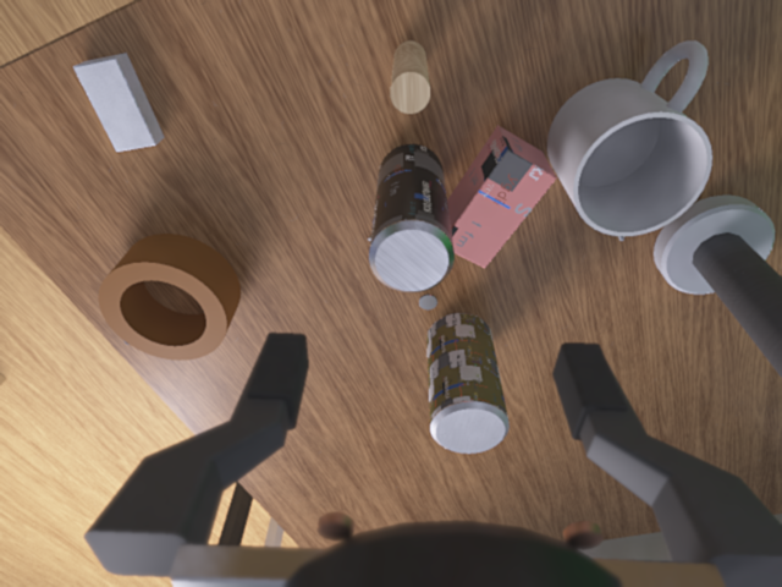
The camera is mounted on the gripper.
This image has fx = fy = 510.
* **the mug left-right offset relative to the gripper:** Right: 17.6 cm.
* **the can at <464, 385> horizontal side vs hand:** Right.
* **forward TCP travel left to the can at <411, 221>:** 17.1 cm.
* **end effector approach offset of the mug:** 29.7 cm.
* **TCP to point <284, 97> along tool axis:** 30.2 cm.
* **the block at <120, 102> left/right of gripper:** Left.
